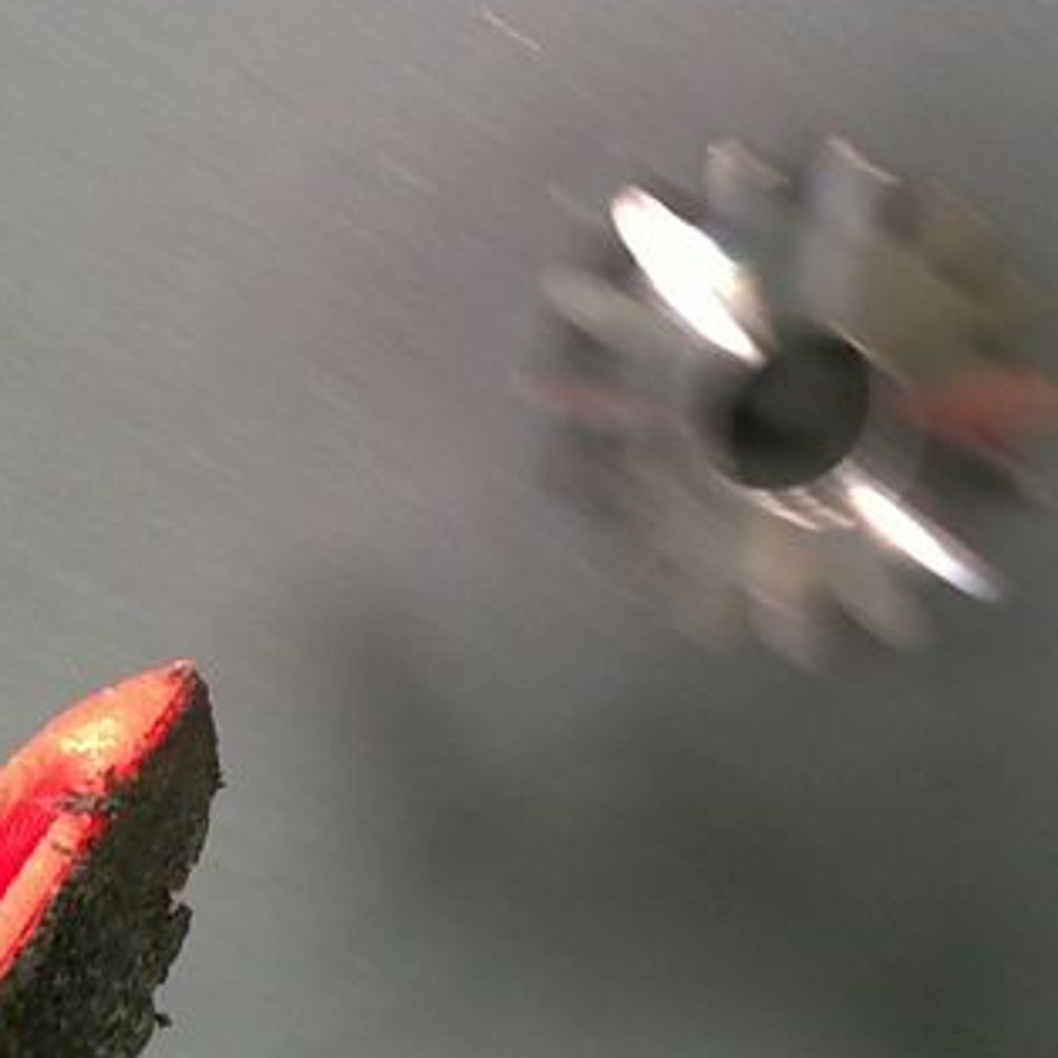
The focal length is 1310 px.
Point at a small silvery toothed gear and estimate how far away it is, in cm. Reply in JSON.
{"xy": [854, 301], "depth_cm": 11.4}
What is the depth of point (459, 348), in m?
0.13
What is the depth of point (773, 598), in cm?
12.1
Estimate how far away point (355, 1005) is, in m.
0.15
